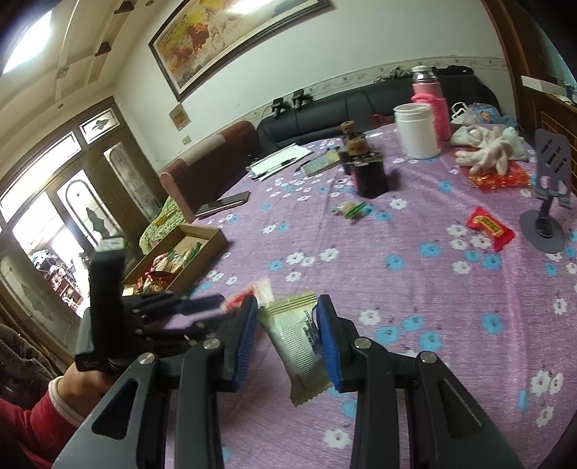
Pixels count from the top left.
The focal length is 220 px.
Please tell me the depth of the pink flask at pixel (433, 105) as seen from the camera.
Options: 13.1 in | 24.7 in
13.1 in
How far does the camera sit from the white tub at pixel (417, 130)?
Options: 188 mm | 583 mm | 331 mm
331 mm
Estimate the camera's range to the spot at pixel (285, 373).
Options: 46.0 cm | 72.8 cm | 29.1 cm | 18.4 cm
18.4 cm
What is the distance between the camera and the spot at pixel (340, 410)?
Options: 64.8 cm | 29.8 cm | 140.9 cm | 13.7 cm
13.7 cm
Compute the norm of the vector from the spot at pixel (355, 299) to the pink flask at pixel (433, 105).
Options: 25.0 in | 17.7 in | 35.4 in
17.7 in
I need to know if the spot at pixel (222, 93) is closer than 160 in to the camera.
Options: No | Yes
Yes
